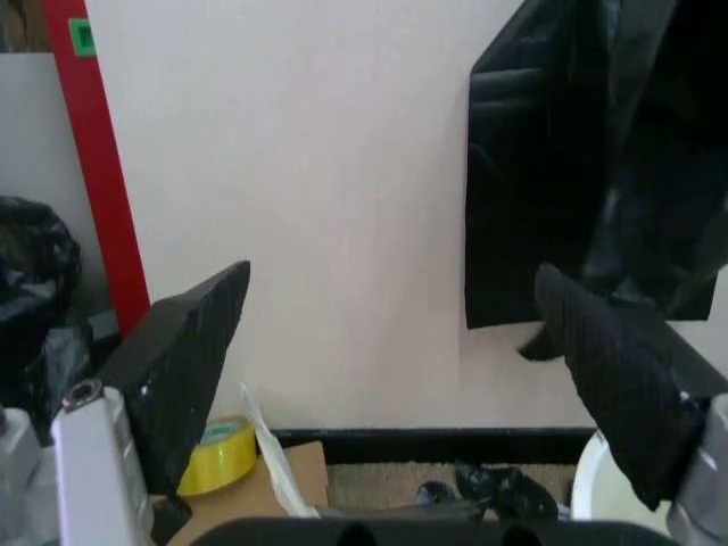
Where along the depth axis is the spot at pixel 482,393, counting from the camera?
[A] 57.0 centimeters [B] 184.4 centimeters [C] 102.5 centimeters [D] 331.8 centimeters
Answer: A
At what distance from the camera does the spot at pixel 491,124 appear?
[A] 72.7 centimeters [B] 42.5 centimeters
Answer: B
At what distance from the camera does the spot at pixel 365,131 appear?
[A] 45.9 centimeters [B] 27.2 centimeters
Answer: A
